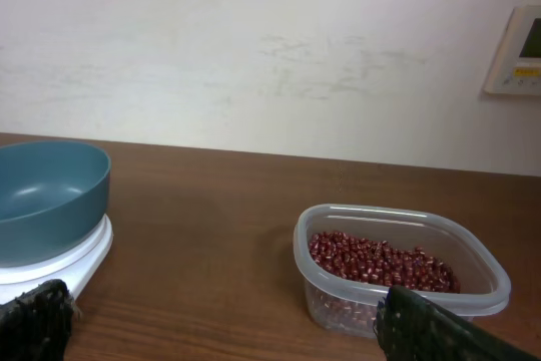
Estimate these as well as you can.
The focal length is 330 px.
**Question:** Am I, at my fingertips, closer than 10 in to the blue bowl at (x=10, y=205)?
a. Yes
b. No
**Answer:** b. No

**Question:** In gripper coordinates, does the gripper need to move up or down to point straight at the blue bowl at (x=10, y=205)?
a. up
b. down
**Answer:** b. down

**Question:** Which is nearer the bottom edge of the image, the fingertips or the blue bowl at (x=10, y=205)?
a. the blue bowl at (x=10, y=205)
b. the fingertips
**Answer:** b. the fingertips

